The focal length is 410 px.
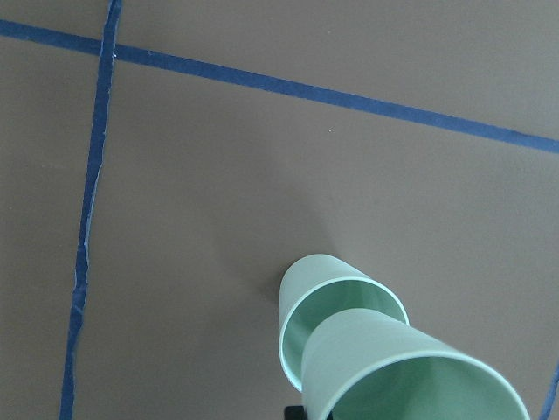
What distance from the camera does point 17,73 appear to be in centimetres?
25.8

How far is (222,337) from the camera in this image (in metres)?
0.305

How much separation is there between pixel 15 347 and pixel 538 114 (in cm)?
41.8

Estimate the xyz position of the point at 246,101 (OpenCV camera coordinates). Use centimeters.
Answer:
(-2.2, -7.5, 27.6)

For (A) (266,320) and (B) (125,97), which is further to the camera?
(A) (266,320)

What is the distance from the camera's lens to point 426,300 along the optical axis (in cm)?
31.9

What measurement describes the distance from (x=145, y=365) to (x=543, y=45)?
374 millimetres

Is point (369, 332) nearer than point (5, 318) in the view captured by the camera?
Yes

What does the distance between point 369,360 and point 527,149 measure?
0.236 meters

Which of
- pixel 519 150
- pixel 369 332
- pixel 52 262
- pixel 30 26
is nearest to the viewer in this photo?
pixel 369 332

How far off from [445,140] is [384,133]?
4.6cm

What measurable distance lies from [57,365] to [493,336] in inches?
13.36

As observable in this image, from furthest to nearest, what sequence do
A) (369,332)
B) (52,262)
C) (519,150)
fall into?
(519,150) → (52,262) → (369,332)

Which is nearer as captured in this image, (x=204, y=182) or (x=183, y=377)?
(x=204, y=182)

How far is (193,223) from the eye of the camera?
287 millimetres

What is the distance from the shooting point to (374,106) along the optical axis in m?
0.286

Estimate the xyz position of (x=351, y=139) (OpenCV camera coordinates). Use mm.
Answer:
(51, -52, 289)

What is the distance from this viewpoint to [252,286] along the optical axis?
301 mm

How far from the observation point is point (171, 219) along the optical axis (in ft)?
0.934

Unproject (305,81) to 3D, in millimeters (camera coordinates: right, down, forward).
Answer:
(17, -89, 278)

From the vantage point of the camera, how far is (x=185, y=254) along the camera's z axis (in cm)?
29.0

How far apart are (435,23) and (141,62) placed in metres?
0.201

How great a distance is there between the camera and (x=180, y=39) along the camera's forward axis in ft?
0.867
